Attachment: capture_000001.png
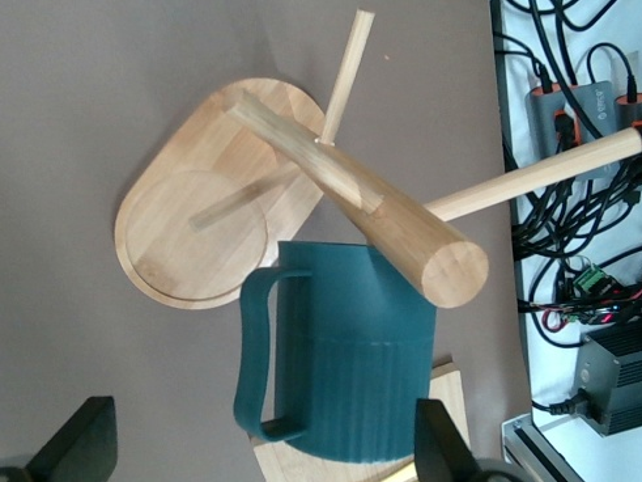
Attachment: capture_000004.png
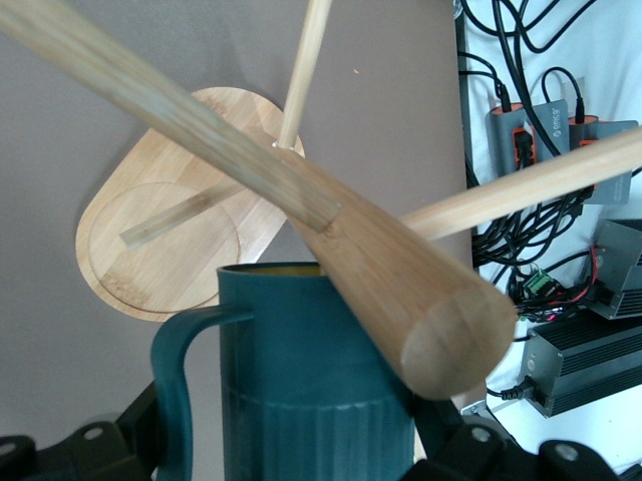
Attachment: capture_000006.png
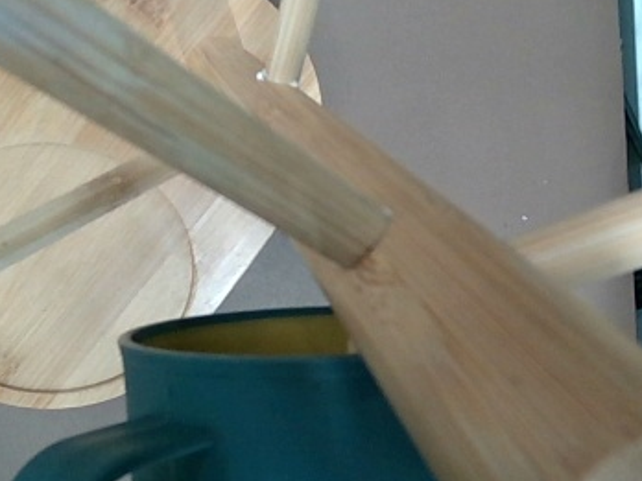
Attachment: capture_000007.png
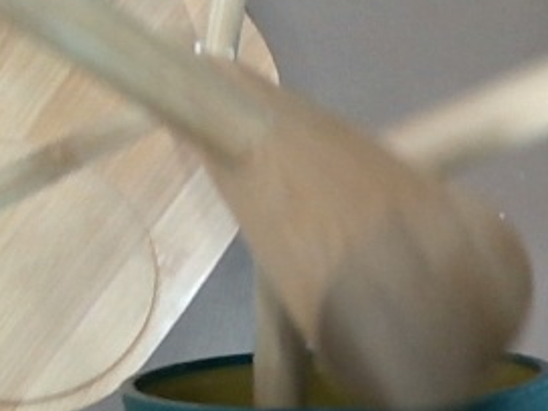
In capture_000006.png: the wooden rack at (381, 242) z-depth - 8.8 cm
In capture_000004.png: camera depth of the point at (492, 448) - 10.0 cm
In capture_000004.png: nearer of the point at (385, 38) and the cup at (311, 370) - the cup at (311, 370)
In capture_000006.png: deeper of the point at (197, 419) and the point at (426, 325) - the point at (197, 419)
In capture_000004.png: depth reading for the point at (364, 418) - 11.7 cm
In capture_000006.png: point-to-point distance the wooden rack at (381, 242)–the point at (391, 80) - 26.5 cm
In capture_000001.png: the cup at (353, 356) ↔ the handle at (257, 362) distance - 4.2 cm
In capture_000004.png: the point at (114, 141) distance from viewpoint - 29.5 cm
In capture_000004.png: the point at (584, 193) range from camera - 40.8 cm
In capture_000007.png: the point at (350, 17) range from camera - 36.4 cm
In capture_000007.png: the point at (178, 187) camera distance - 35.8 cm
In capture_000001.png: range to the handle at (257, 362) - 21.8 cm
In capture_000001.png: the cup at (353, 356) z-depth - 21.8 cm
